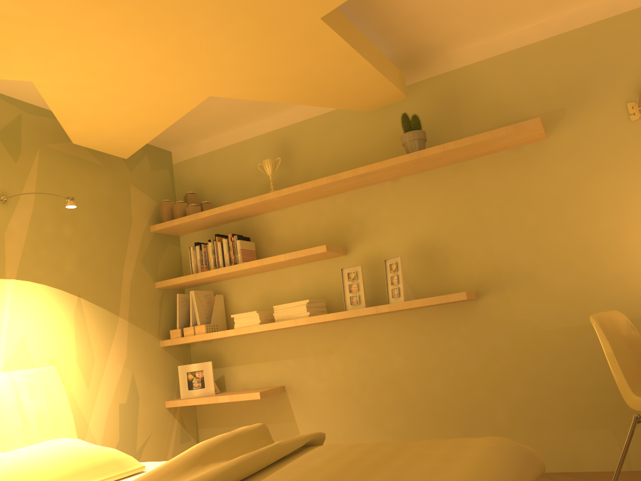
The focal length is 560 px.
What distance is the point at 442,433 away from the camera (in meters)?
3.15

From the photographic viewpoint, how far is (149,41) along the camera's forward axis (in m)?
2.32

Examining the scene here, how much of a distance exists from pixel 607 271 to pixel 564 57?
1.19 metres

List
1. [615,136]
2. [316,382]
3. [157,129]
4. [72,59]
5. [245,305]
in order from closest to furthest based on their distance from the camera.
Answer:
[72,59] → [615,136] → [157,129] → [316,382] → [245,305]

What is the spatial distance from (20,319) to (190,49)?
166 cm

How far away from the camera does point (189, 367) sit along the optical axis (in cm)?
371

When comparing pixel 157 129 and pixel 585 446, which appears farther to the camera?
pixel 157 129

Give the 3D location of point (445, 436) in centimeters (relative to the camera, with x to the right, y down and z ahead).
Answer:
(71, 111, 314)

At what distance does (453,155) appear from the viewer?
3.08 meters

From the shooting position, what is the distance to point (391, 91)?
10.3 feet

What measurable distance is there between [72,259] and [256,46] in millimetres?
1712

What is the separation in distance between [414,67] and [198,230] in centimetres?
188

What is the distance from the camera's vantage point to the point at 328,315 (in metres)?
3.21

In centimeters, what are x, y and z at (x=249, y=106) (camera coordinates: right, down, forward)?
(-47, -88, 367)

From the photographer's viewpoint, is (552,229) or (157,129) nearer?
(552,229)

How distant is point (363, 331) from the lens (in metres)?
3.42

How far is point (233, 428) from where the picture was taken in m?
3.78

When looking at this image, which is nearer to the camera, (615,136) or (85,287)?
(615,136)

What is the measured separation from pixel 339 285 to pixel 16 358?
6.03ft

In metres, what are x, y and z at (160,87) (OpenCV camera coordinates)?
(-0.79, -0.75, 2.73)

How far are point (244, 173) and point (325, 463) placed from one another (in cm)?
247

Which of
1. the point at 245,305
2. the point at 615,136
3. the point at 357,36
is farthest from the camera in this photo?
the point at 245,305

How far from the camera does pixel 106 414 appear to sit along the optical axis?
3.26 m
